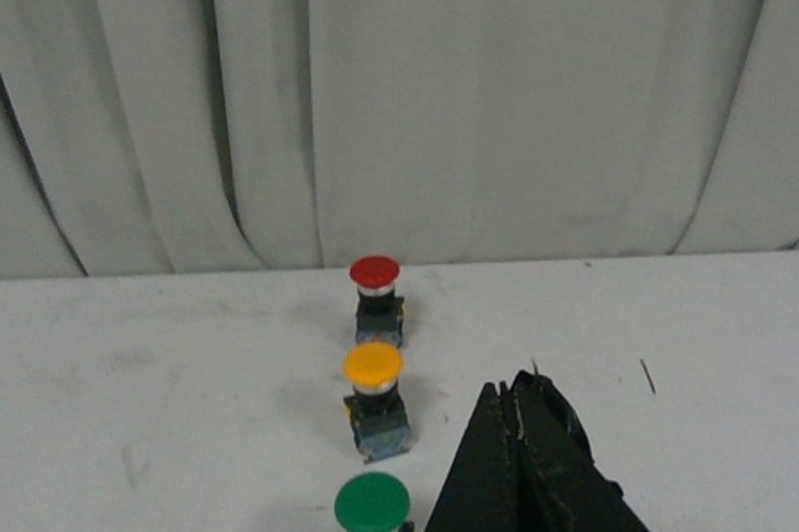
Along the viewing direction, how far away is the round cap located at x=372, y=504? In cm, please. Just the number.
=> 35.5
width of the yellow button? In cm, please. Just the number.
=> 3.6
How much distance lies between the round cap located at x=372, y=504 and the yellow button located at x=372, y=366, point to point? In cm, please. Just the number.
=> 10.3
